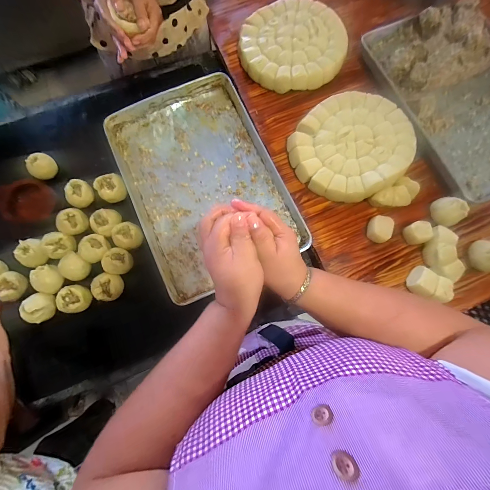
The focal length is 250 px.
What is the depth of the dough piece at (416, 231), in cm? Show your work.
Edge pixels: (402, 233), (433, 233)
Real size ~ 8.1 cm
Apparent size = 433 - 402 = 31 px
Distance from the camera = focal length * real size / apparent size = 250 * 8.1 / 31 = 65.3 cm
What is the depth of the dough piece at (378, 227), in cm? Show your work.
Edge pixels: (379, 215), (379, 243)
Real size ~ 7.5 cm
Apparent size = 243 - 215 = 28 px
Distance from the camera = focal length * real size / apparent size = 250 * 7.5 / 28 = 67.0 cm
